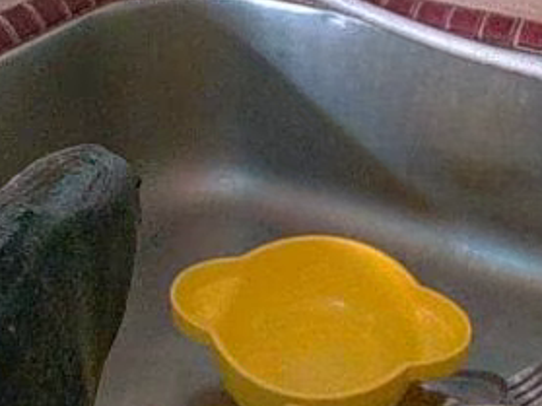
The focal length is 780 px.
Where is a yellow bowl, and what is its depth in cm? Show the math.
Position in the image: (319, 329)
Edge pixels: (224, 381), (401, 268)
Size in pixels = √((401 − 224)² + (381 − 268)²) = 210 px
Actual size ≈ 10.8 cm
Distance = focal length × actual size ÷ size in pixels = 780 × 10.8 ÷ 210 = 40.1 cm
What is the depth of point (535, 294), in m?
0.44
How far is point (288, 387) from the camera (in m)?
0.36
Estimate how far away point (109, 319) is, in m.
0.09
